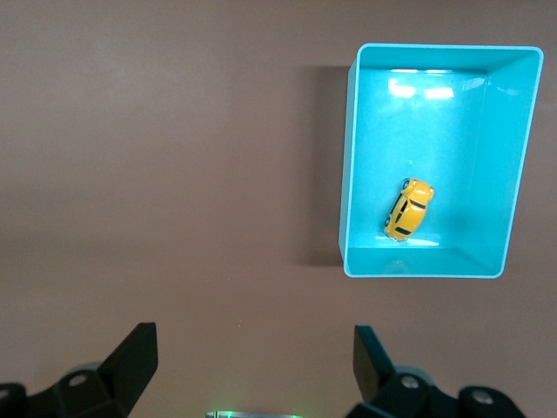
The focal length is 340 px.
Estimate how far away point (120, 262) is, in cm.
59.5
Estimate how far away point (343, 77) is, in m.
0.531
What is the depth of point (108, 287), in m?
0.606
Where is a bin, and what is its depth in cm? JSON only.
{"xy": [348, 157], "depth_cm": 49.0}
